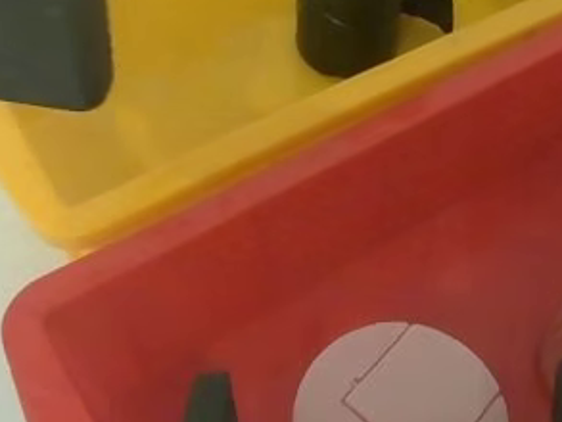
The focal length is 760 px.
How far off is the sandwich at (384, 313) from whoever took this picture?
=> I don't see the sandwich anywhere in the frame.
Give a pixel on a red bin, and its distance along the optical axis in millimetres.
=> (323, 160), 222 mm
